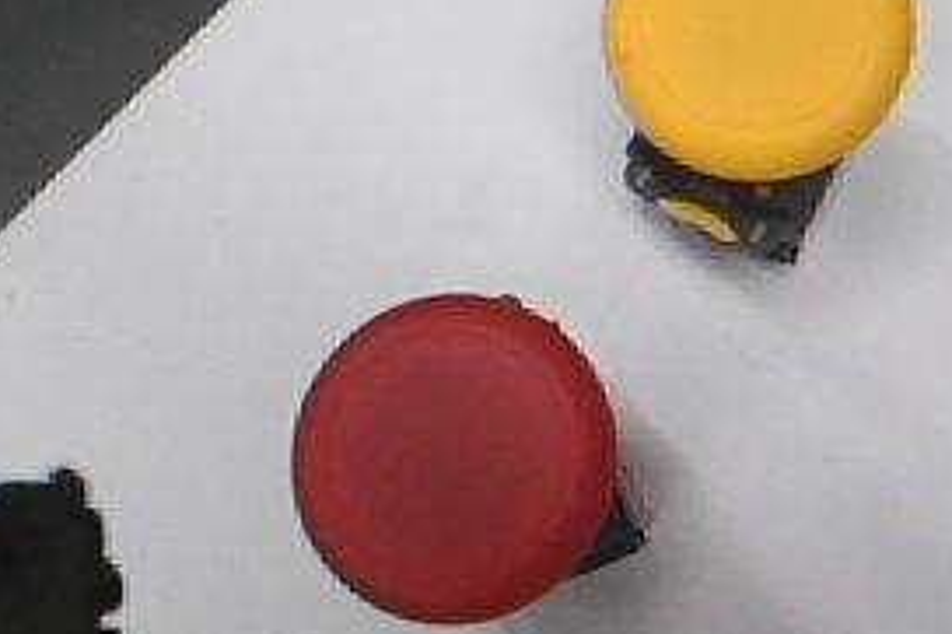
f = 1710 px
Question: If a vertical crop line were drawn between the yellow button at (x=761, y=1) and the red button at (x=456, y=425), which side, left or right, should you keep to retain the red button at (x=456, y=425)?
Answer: left

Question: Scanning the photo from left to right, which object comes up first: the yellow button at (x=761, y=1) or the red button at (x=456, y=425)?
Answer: the red button

